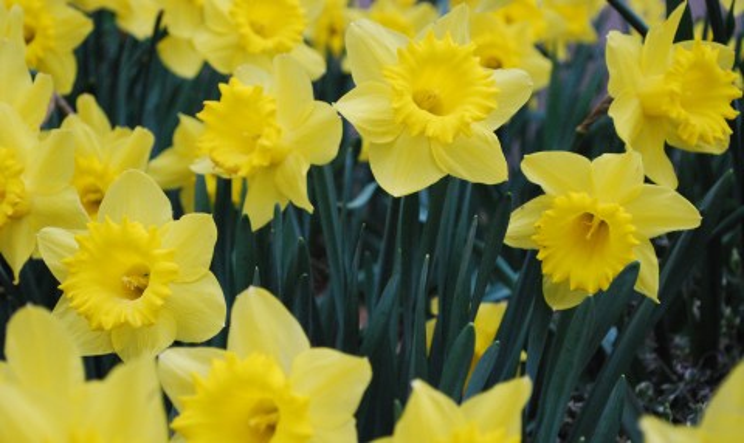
In the actual world, the flower center seen at (120, 274) is how far from the spot at (569, 214)? No need to be exact. Tell me briefly.
approx 20cm
Judging from the image, how far is the spot at (203, 299) from the spot at (118, 262)? No need to be exact. Answer in a sentence.
They're about 4cm apart.
From the camera, how far is the flower center seen at (120, 274)? No need to be exact. Tell me briefly.
About 72cm from the camera.
How far from the camera would you say the spot at (104, 296) is? No need to be exact. Answer in a sentence.
The camera is 71cm from the spot at (104, 296).
Quick one: depth of the spot at (118, 262)? No need to be exact. Tell me briefly.
Maybe 71cm.
